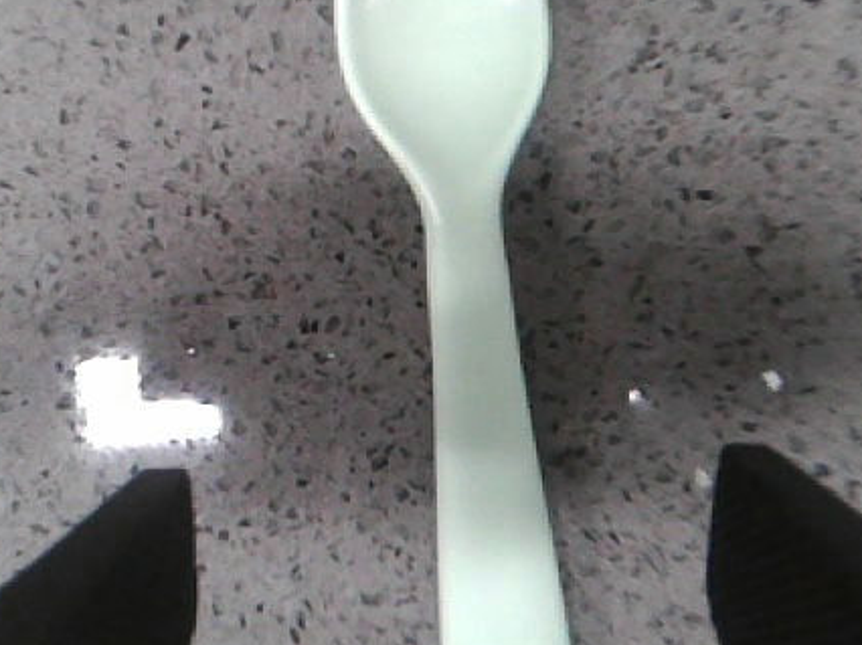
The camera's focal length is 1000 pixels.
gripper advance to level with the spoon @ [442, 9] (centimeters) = 5
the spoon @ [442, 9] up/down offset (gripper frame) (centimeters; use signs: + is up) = 5
